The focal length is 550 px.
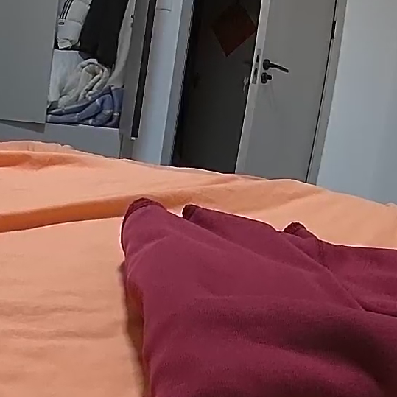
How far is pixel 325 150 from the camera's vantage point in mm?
3246

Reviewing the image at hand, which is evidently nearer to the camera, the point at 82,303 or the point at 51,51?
the point at 82,303

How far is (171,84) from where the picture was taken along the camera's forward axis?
118.65 inches

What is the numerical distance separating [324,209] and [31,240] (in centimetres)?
51.3

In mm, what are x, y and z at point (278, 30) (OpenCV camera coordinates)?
(397, -807, 2513)

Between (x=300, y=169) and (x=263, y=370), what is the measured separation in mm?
3040

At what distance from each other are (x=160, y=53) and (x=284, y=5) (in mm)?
783

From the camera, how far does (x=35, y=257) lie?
42.5cm

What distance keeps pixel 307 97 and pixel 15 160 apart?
8.096 feet

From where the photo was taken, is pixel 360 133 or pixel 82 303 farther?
pixel 360 133

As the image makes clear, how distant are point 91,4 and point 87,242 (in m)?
2.805

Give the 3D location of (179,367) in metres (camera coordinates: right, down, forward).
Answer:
(-0.007, 0.070, 0.220)

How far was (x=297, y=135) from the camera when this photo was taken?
118.79 inches

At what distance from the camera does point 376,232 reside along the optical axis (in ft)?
2.541

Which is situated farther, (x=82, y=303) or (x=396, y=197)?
(x=396, y=197)

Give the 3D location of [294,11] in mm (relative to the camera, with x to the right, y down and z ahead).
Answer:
(498, -948, 2613)

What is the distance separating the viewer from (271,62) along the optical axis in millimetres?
2505

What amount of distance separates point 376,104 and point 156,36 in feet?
4.418

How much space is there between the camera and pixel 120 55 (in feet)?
9.874

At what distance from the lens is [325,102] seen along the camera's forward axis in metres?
3.172

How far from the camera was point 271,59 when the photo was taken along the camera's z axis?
2.510m
